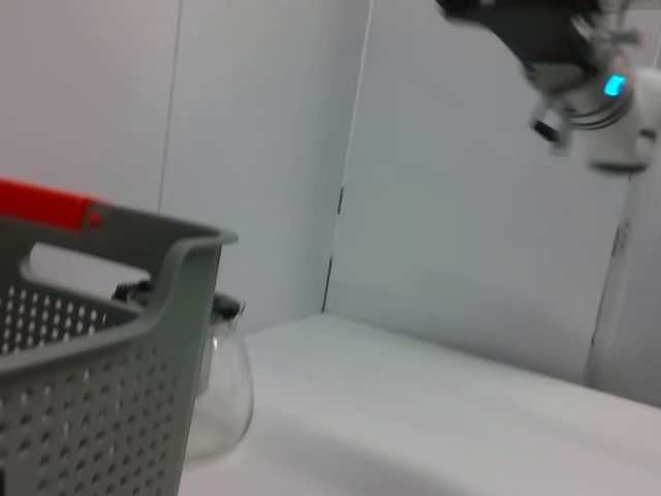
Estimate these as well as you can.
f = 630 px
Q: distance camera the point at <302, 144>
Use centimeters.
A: It's about 87 centimeters away.
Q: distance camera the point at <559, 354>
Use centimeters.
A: It's about 89 centimeters away.
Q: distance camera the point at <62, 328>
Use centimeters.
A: It's about 42 centimeters away.
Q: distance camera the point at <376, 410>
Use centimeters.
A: It's about 65 centimeters away.
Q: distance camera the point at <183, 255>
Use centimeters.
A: It's about 29 centimeters away.
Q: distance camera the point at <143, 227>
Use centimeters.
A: It's about 39 centimeters away.
